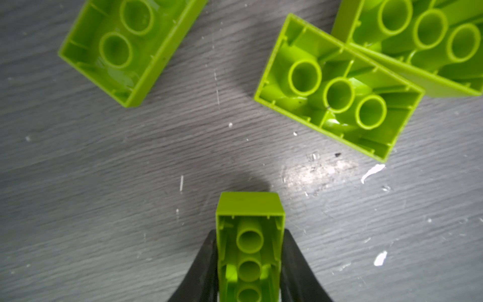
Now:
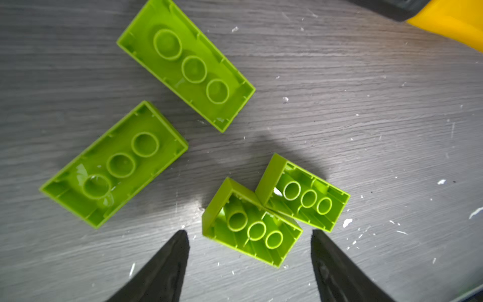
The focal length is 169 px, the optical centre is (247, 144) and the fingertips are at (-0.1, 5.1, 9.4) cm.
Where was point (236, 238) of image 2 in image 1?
[306, 111]
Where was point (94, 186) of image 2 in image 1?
[114, 50]
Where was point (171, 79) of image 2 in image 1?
out of view
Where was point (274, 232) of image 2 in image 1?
[368, 98]
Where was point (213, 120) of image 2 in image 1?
out of view
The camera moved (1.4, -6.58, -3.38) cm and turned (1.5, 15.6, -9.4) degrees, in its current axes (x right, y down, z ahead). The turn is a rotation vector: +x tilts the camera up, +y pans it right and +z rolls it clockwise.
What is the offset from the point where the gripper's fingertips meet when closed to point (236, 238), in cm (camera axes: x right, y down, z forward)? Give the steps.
Same point in image 1: (306, 111)
Lens distortion: small
Corrected for the turn = (306, 111) rotated by (-1.5, -15.6, 9.4) degrees = (262, 123)
Shift in y = 123 - 238 = -115 px
Pixels from centre = 123 - 144 = -21 px
Depth = (focal length × move down - pixels from centre × move ahead) / shift = (169 × (-6.58) - (-21) × (-3.38)) / (-115) = (-1112.02 - 70.98) / (-115) = -1183 / (-115) = 10.3 cm
Right of the camera ≈ -0.7 cm
Down from the camera ≈ 5.4 cm
From the fingertips = (right, down, depth) - fingertips = (-0.7, 5.4, 10.3) - (-0.1, 5.1, 9.4) = (-0.6, 0.3, 0.9) cm
Between the fingers? maybe
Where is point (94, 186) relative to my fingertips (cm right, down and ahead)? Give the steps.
Same point in image 1: (114, 50)
Lens distortion: small
Corrected for the turn = (114, 50) rotated by (-1.5, -15.6, 9.4) degrees = (46, -2)
Shift in y = -2 - 186 = -188 px
Pixels from centre = -2 - 144 = -146 px
Depth = (focal length × move down - pixels from centre × move ahead) / shift = (169 × (-6.58) - (-146) × (-3.38)) / (-188) = (-1112.02 - 493.48) / (-188) = -1605.5 / (-188) = 8.5 cm
Right of the camera = (x - centre x) × depth / focal length = (94 - 247) × 8.5 / 169 = -7.7 cm
Down from the camera = (y - centre y) × depth / focal length = (186 - 144) × 8.5 / 169 = 2.1 cm
From the fingertips = (right, down, depth) - fingertips = (-7.7, 2.1, 8.5) - (-0.1, 5.1, 9.4) = (-7.6, -3.0, -0.9) cm
Between the fingers? no
